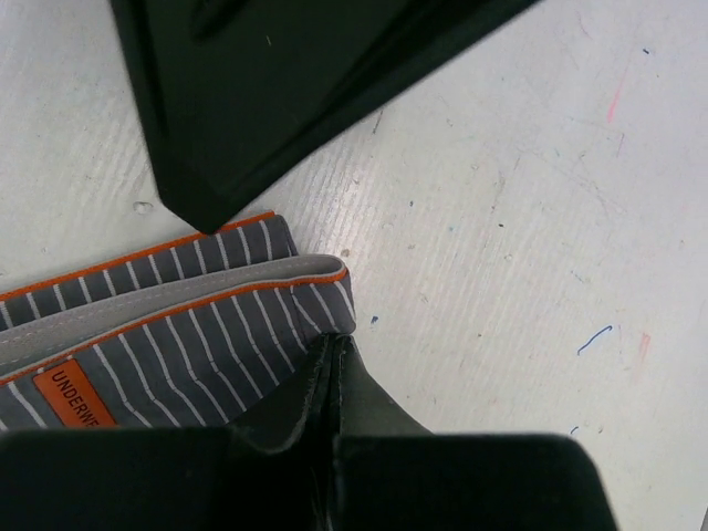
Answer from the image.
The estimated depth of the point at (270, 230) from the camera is 135 mm.
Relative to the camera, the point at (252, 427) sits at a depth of 74 mm.
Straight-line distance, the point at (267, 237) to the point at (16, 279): 69 mm.
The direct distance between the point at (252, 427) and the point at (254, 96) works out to 54 mm.
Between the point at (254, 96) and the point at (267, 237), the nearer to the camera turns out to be the point at (254, 96).
